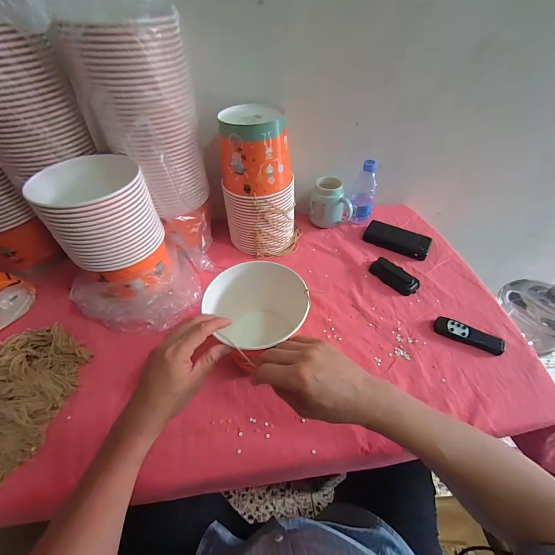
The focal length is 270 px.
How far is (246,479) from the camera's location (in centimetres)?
38.8

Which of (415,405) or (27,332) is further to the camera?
(27,332)

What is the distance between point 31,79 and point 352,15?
86.4 cm

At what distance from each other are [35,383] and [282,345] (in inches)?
15.99

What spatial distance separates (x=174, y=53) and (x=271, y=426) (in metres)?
0.583

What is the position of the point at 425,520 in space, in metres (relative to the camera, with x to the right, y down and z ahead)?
(0.285, 0.468, 0.524)

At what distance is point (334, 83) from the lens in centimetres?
70.2

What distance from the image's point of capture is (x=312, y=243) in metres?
0.699

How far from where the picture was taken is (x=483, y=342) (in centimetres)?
50.8

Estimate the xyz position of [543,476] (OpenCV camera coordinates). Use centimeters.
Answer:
(28.5, 21.3, 29.1)

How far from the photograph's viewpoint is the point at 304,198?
2.508 ft

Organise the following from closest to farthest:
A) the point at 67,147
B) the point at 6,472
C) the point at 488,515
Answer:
the point at 488,515 < the point at 6,472 < the point at 67,147

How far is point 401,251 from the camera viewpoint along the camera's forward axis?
666 mm

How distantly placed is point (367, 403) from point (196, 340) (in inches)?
8.43

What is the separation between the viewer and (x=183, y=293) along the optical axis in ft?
1.833

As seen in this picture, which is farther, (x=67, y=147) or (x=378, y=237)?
(x=378, y=237)

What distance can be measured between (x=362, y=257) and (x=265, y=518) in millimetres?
939

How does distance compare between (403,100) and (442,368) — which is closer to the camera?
(442,368)

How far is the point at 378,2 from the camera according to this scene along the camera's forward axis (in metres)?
0.755

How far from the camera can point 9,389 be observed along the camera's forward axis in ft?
1.374

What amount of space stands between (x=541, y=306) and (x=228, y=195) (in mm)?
1316

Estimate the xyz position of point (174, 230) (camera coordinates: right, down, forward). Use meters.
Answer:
(-0.204, -0.094, 0.541)

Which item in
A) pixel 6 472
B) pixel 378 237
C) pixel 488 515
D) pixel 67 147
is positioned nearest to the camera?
pixel 488 515
